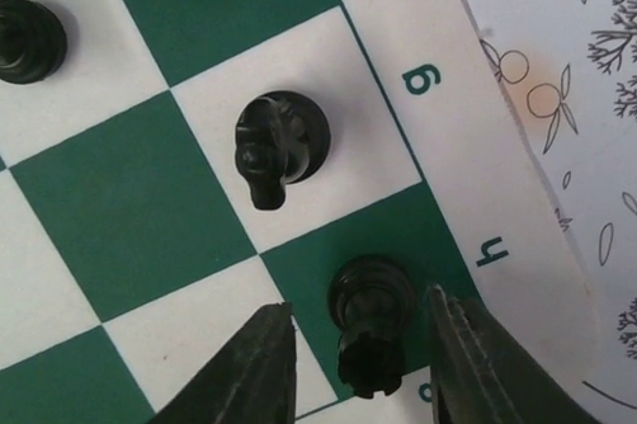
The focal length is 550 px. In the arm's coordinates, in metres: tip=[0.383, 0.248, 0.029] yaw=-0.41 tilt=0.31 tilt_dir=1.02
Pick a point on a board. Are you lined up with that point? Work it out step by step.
Board: at (56, 255)
Where the gripper would land: (373, 333)
Offset right in the picture ~ -0.065 m
Offset up in the picture ~ 0.009 m
Picture right, in the arm's axes = (cos(yaw), sin(yaw)) = (cos(-0.41), sin(-0.41)) = (0.917, -0.399)
Picture up, in the arm's axes = (-sin(yaw), cos(yaw)) = (0.399, 0.917)
Move = offset right * picture right + offset up * picture up = -0.065 * (0.917, -0.399) + 0.009 * (0.399, 0.917) = (-0.056, 0.034) m
Goal = tip + move = (0.383, 0.248) + (-0.056, 0.034) = (0.327, 0.282) m
Length of the move = sqrt((-0.056)**2 + 0.034**2) = 0.066 m
Lined up (within 0.02 m)? 0.066 >= 0.02, so no
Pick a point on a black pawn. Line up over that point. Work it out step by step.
Black pawn: at (6, 39)
Where the gripper would land: (373, 333)
Offset right in the picture ~ -0.062 m
Offset up in the picture ~ 0.052 m
Picture right, in the arm's axes = (cos(yaw), sin(yaw)) = (cos(-0.41), sin(-0.41)) = (0.917, -0.399)
Picture up, in the arm's axes = (-sin(yaw), cos(yaw)) = (0.399, 0.917)
Move = offset right * picture right + offset up * picture up = -0.062 * (0.917, -0.399) + 0.052 * (0.399, 0.917) = (-0.036, 0.072) m
Goal = tip + move = (0.383, 0.248) + (-0.036, 0.072) = (0.347, 0.320) m
Length of the move = sqrt((-0.036)**2 + 0.072**2) = 0.080 m
Lined up to begin with (within 0.02 m)? 0.080 >= 0.02, so no
